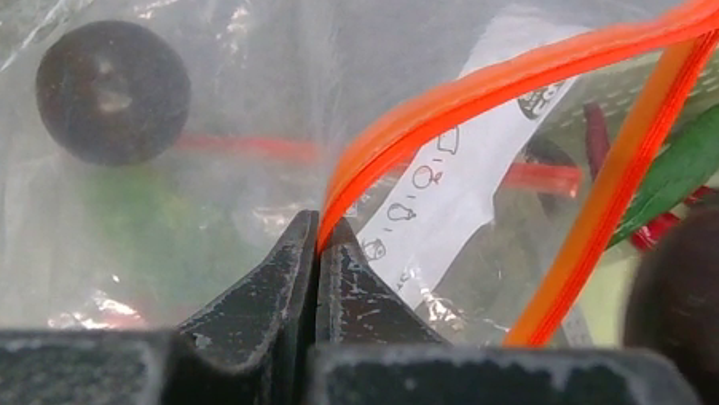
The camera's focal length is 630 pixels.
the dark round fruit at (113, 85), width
8.7 centimeters
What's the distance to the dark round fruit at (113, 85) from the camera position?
35.9 centimeters
